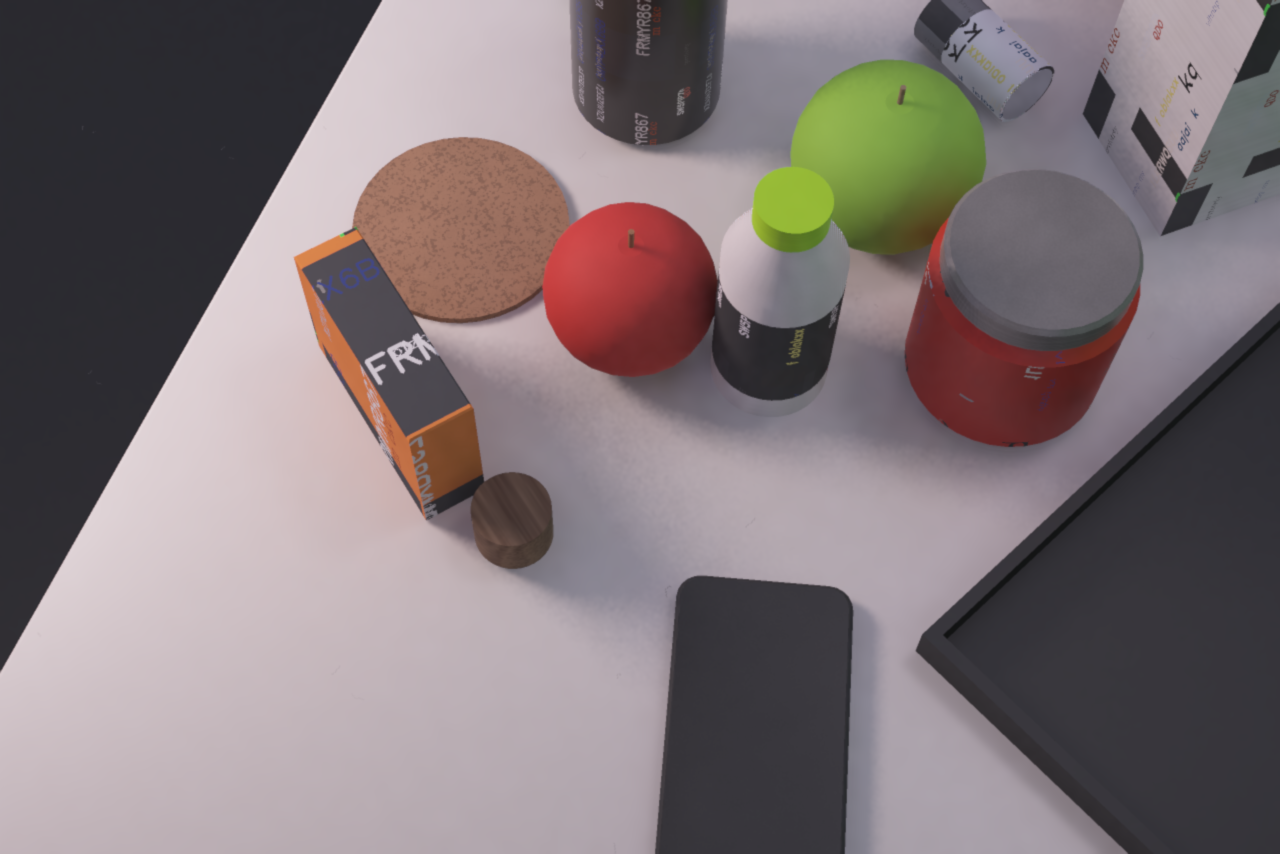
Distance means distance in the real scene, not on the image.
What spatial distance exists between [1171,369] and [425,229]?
0.334 m

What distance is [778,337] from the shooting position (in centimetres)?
72.4

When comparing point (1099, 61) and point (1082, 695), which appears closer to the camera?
point (1082, 695)

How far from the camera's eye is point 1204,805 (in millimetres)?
705

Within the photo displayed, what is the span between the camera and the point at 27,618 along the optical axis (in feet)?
5.208

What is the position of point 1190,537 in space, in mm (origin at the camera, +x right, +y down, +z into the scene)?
(227, 46, 757)

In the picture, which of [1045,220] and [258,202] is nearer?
[1045,220]

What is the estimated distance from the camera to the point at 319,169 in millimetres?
840

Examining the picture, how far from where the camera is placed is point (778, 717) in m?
0.714

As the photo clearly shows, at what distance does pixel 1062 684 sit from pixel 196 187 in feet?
4.173

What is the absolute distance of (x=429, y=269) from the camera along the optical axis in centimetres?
81.1

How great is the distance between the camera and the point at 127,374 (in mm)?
1699

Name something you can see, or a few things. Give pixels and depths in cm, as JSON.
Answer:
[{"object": "jar", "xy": [1023, 307], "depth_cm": 70.0}, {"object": "box", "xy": [392, 372], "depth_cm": 70.8}]

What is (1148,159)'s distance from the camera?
2.671 feet

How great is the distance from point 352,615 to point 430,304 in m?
0.146

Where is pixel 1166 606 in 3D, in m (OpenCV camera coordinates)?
(0.213, 0.073, 0.743)

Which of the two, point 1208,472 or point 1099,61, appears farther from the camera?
point 1099,61

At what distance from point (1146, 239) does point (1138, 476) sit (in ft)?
0.400
